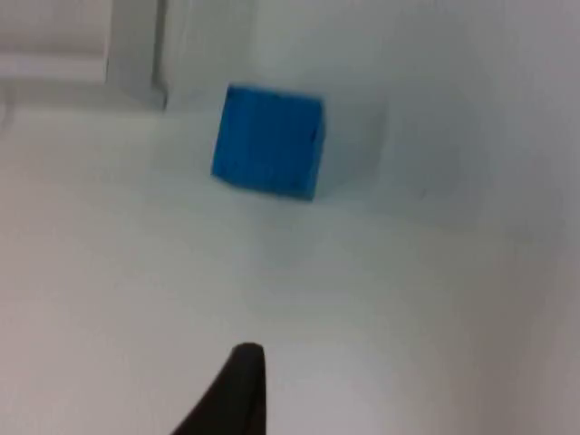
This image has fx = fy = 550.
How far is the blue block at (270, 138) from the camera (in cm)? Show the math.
Real size: about 5.0 cm
Edge pixels: (261, 190), (278, 93)
Size in pixels = sqrt((278 - 261)^2 + (190 - 93)^2) = 98 px
Distance from the camera = focal length * real size / size in pixels = 550 * 5.0 / 98 = 28.1 cm
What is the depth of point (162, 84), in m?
0.343
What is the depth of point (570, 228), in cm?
30.4
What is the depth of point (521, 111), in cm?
31.5
